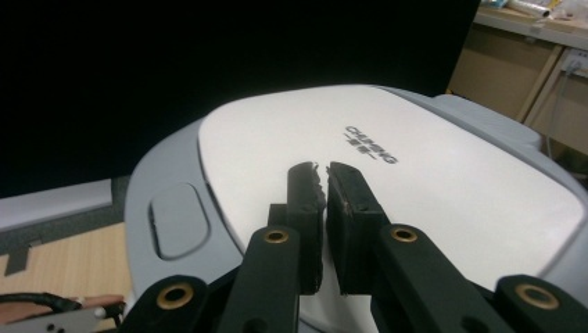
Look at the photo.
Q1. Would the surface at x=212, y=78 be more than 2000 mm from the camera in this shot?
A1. no

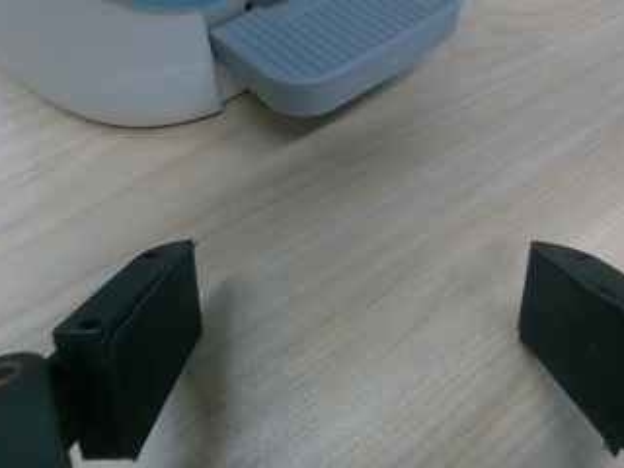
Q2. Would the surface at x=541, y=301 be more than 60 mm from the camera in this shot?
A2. yes

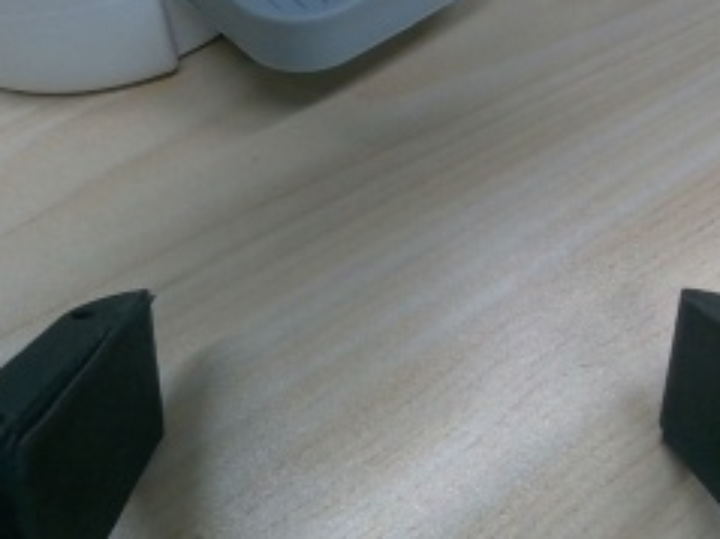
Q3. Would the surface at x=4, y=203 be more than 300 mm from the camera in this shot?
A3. no

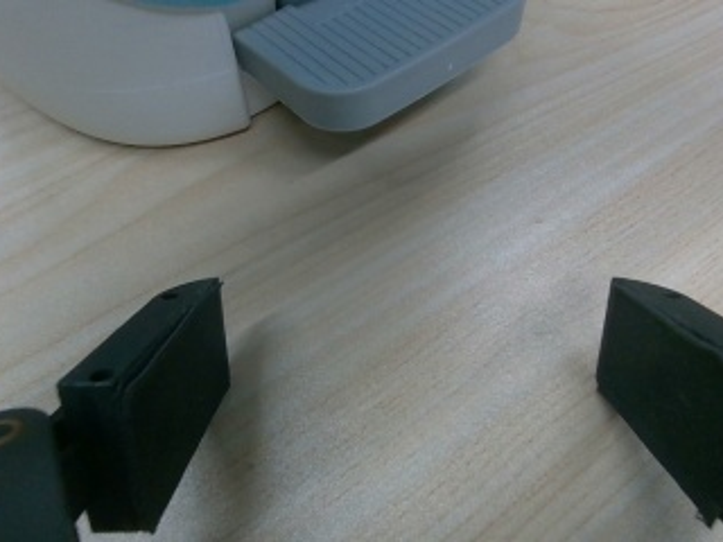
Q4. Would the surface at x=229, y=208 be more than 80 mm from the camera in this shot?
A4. yes

